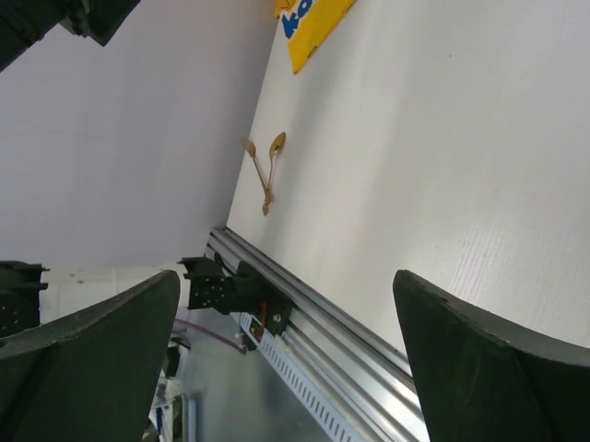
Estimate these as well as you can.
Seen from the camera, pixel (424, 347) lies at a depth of 4.5 in.
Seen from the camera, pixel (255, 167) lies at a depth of 30.0 in.
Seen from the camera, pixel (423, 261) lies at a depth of 15.6 in.
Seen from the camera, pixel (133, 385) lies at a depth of 4.1 in.
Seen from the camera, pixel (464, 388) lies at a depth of 3.5 in.
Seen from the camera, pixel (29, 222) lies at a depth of 28.1 in.
